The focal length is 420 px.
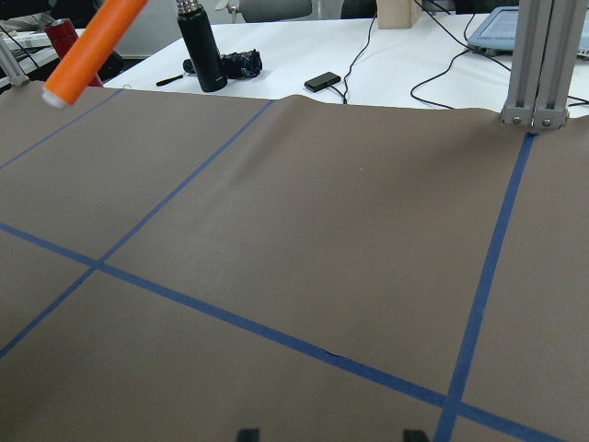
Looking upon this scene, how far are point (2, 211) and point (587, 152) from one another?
0.785m

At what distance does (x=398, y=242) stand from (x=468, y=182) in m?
0.117

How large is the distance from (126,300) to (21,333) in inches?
4.47

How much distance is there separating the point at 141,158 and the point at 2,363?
1.153 feet

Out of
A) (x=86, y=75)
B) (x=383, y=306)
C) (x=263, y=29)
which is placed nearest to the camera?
(x=86, y=75)

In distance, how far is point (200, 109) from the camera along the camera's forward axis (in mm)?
764

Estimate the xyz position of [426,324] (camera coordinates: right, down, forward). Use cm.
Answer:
(10.9, 8.7, 35.1)

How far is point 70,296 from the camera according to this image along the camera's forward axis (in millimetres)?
467

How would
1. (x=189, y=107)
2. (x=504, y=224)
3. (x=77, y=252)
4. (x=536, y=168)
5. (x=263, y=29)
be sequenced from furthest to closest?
(x=263, y=29), (x=189, y=107), (x=77, y=252), (x=536, y=168), (x=504, y=224)

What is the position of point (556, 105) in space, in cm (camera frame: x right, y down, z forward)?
(30.1, -13.1, 48.8)

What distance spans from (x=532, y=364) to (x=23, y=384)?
43.4cm

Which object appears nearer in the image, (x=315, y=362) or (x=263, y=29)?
(x=315, y=362)

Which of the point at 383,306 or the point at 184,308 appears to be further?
the point at 184,308

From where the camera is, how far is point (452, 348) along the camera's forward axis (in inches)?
13.02

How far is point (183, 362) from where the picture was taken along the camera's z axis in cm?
37.2

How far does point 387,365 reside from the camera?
332 millimetres

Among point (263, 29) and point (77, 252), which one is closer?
point (77, 252)

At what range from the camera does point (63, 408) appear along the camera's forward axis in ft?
1.188

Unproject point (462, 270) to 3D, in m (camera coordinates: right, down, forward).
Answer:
(0.152, 0.046, 0.384)

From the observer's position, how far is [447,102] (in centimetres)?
81.2

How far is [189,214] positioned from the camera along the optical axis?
534 millimetres

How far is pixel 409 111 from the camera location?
0.605 metres

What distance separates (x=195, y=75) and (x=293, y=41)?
303 millimetres
